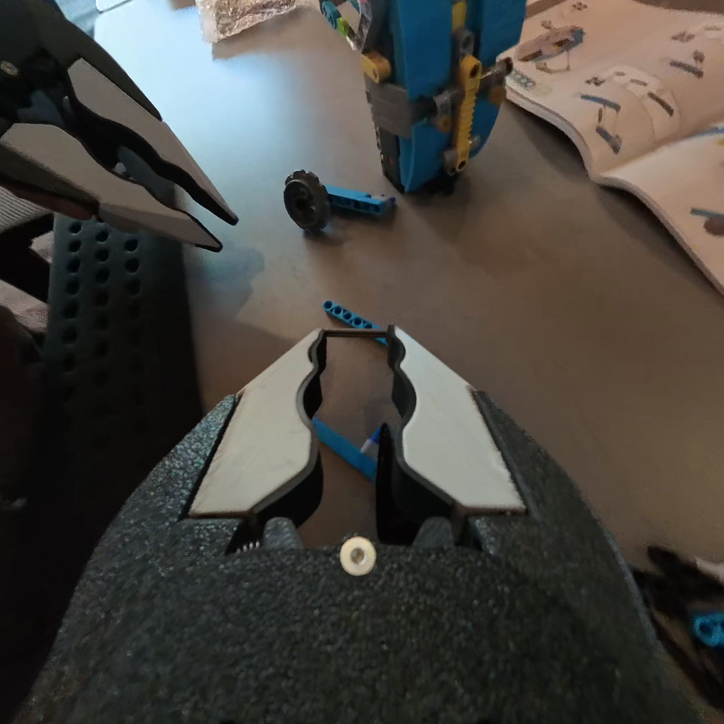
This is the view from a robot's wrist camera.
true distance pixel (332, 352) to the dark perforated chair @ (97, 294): 17.8 centimetres.
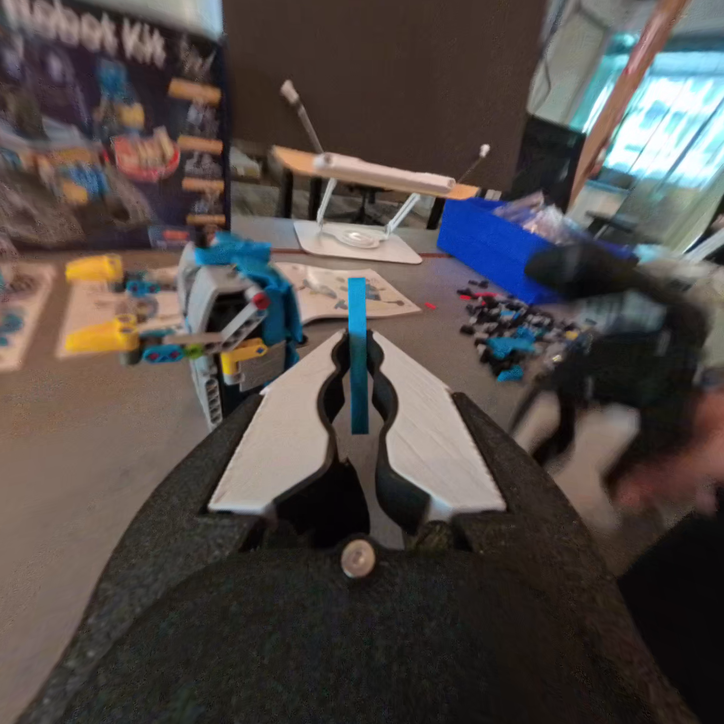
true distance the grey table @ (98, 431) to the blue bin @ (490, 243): 58.9 centimetres.
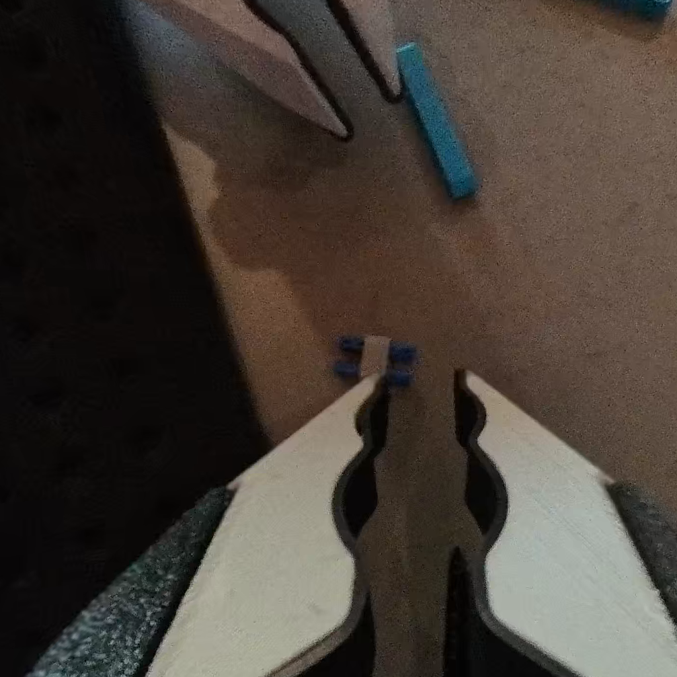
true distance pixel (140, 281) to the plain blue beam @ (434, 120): 10.6 centimetres.
